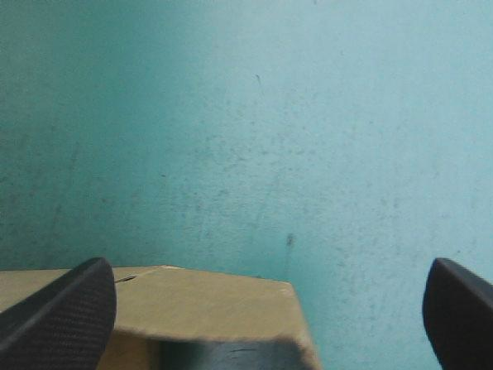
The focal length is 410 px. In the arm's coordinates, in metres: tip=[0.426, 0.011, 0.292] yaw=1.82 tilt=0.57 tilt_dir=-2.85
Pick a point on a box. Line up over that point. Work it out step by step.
Box: pixel (245, 357)
Going straight down, the gripper lands at: (270, 274)
Gap right in the image ≈ -0.019 m
Gap up in the image ≈ -0.062 m
Image right, in the arm's axes = (cos(yaw), sin(yaw)) = (cos(1.82), sin(1.82)) = (-0.247, 0.969)
Image up, in the arm's axes = (-sin(yaw), cos(yaw)) = (-0.969, -0.247)
Move = gap right × image right + gap up × image up = -0.019 × (-0.247, 0.969) + (-0.062) × (-0.969, -0.247) = (0.065, -0.003) m
Goal = tip + move = (0.426, 0.011) + (0.065, -0.003) = (0.491, 0.008) m
Length of the move = √(0.065² + (-0.003)²) = 0.065 m
Lined up to begin with (within 0.02 m)? 0.065 ≥ 0.02, so no
